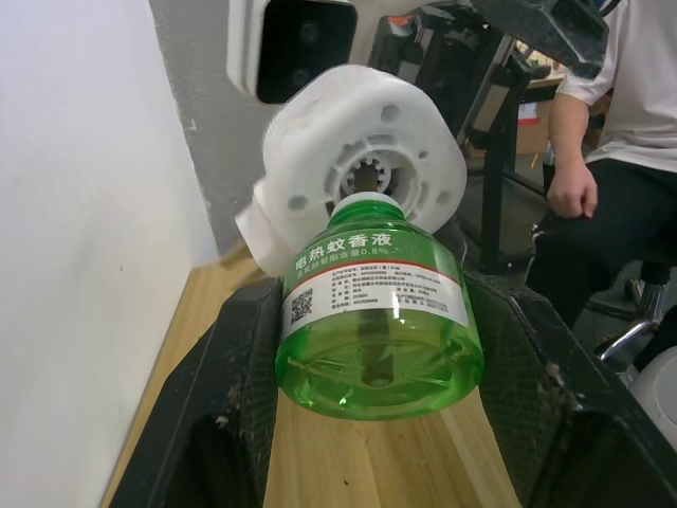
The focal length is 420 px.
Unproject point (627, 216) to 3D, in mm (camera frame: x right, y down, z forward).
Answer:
(619, -81, 891)

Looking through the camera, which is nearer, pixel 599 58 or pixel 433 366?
pixel 433 366

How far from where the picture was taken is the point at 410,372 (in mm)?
78

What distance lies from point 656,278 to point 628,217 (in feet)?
0.690

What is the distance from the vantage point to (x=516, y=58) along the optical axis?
5.51 inches

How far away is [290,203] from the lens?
114 mm

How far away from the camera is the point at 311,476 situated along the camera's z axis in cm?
27.7

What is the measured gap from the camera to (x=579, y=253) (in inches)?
34.69

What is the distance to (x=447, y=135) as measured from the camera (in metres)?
0.113

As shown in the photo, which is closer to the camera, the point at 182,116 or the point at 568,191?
the point at 182,116

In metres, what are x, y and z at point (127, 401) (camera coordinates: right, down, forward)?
(-0.165, 0.115, 0.325)

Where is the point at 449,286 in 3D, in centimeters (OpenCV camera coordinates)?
(2.1, 0.6, 7.8)

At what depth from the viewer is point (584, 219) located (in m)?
0.898

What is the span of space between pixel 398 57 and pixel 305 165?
76 millimetres

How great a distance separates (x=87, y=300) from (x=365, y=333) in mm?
293

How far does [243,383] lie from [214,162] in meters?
0.617

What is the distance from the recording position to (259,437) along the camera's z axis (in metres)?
0.066

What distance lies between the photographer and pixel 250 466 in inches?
2.41

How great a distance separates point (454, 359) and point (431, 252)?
0.067 feet

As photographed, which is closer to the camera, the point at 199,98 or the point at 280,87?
the point at 280,87

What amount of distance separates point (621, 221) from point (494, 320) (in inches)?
39.35

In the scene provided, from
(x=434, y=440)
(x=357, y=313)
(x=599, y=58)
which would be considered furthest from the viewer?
(x=434, y=440)

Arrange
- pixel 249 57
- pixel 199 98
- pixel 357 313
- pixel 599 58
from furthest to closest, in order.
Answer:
pixel 199 98 → pixel 249 57 → pixel 599 58 → pixel 357 313
